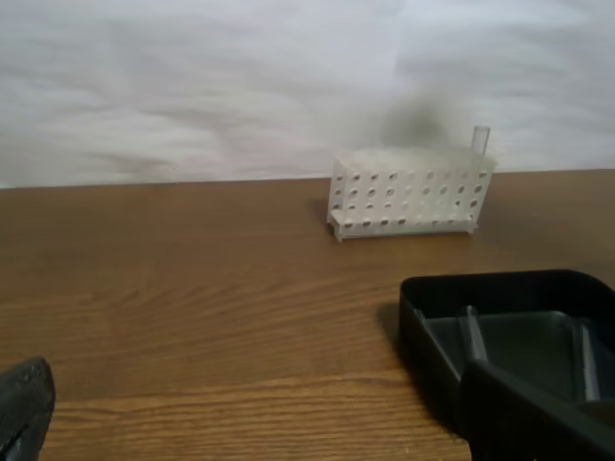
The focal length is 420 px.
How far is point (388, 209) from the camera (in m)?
0.485
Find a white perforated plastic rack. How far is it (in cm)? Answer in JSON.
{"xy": [405, 191], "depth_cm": 47.5}
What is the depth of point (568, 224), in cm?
53.9
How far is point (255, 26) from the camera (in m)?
0.535
